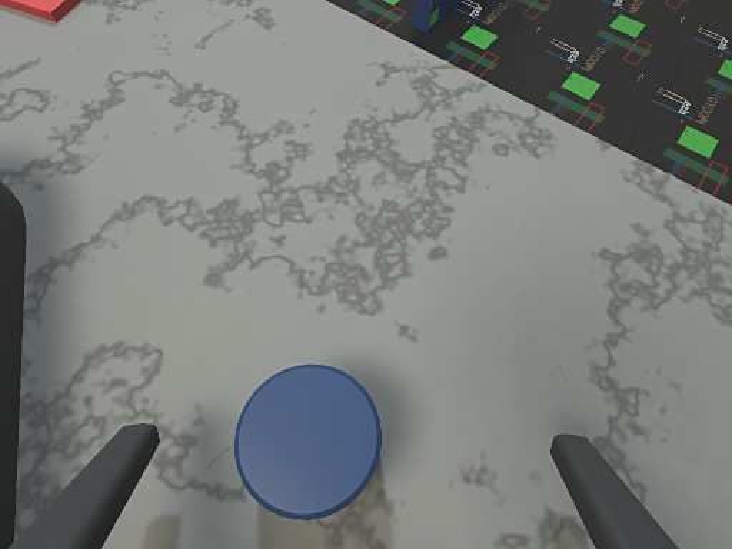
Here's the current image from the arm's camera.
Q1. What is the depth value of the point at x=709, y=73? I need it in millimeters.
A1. 1128 mm

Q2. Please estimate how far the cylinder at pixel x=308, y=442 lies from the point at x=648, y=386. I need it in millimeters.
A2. 99 mm

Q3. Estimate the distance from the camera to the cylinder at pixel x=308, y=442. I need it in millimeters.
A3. 95 mm

